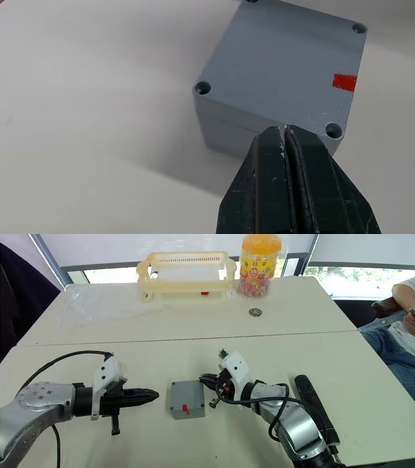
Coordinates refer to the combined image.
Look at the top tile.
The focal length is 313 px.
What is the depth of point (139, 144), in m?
0.183
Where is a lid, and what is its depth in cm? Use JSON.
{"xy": [284, 53], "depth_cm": 15.2}
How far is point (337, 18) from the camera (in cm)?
16.6
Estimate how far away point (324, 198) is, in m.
0.063
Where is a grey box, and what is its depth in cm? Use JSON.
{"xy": [237, 134], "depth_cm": 15.2}
